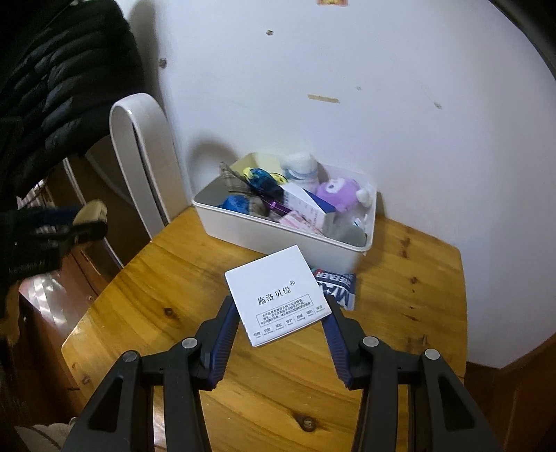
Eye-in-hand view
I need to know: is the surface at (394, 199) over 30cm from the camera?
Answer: Yes
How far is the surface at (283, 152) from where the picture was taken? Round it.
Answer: Approximately 51cm
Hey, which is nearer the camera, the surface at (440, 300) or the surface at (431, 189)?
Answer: The surface at (440, 300)
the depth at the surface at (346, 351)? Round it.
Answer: Approximately 7cm
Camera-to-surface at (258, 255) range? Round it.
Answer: Approximately 39cm
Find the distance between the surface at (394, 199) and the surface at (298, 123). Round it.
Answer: Approximately 28cm
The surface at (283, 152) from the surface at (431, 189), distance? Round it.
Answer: Approximately 37cm
